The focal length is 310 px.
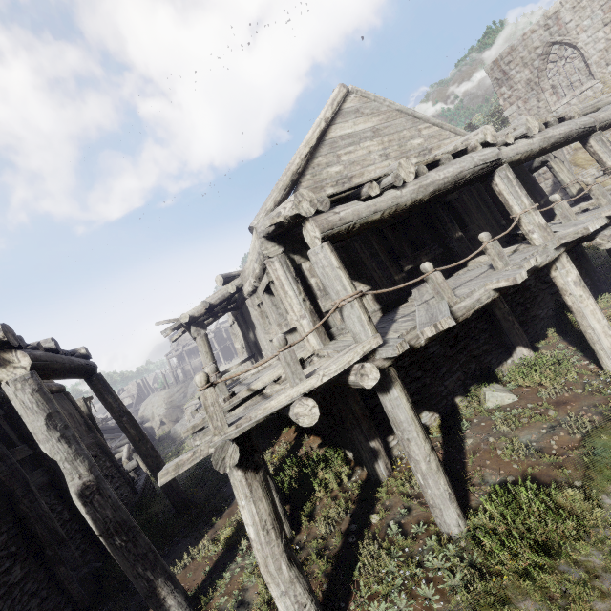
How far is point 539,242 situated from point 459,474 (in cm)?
475

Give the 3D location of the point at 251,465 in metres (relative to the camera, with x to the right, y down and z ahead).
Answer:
(-0.66, 1.95, 3.72)

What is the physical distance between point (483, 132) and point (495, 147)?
3.03 ft

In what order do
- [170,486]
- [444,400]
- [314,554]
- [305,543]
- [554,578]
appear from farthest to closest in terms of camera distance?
[170,486]
[444,400]
[305,543]
[314,554]
[554,578]

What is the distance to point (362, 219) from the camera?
16.8 ft

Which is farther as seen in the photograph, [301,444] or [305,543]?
[301,444]

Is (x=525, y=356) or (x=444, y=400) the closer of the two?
(x=444, y=400)

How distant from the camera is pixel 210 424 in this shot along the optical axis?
12.2 feet

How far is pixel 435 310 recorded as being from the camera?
15.2 feet

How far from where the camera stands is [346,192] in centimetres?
583

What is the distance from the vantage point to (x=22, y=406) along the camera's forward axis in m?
4.73

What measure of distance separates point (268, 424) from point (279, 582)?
9272mm

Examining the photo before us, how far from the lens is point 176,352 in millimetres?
48438

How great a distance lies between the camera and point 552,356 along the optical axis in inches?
282

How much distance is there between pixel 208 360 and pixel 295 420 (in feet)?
24.6

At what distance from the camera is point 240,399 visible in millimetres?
5746

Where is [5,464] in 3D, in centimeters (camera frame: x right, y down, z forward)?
(-628, 333, 639)

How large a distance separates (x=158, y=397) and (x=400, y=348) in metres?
54.5

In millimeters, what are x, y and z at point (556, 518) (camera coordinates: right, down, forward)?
(2954, 2515, 3602)

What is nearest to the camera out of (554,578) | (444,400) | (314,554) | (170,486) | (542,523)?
(554,578)

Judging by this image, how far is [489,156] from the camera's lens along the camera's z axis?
242 inches

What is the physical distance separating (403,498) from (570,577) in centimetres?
252

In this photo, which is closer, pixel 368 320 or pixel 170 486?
pixel 368 320
